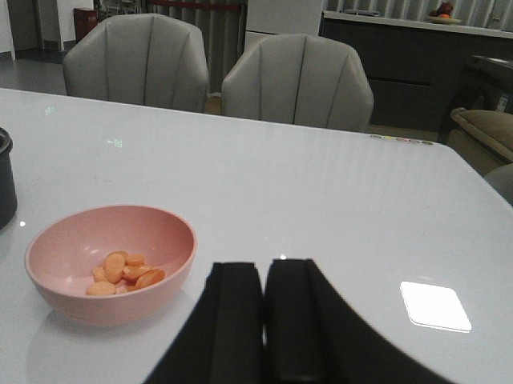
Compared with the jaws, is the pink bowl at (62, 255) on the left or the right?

Left

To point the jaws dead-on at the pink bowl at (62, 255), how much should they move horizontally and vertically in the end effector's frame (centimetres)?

Left by 17.2 cm, down by 11.1 cm

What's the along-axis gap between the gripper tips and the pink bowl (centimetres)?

~20.5 cm

